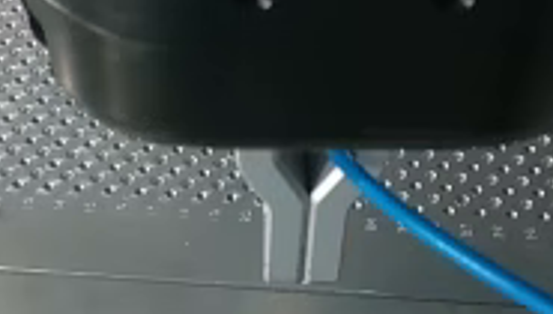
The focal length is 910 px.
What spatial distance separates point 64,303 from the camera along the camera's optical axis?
0.521 m

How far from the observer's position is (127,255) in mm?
548

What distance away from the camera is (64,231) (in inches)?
22.01

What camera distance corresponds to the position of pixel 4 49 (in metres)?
0.676

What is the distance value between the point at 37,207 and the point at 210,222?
111 millimetres

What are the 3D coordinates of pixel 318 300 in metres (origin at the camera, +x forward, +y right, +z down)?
(0.534, 0.025, 0.085)

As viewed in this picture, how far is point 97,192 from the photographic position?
0.583 m

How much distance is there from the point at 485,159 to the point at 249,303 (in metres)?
0.200

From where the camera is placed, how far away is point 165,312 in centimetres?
52.1

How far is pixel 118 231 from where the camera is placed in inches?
22.10

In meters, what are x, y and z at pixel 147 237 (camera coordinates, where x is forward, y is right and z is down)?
(0.559, -0.080, 0.050)

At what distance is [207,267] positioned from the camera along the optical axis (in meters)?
0.545

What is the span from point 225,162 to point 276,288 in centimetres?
10.8

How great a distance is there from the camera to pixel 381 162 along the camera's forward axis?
2.016 ft

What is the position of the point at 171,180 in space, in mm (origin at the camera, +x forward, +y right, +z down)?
(593, -69, 16)
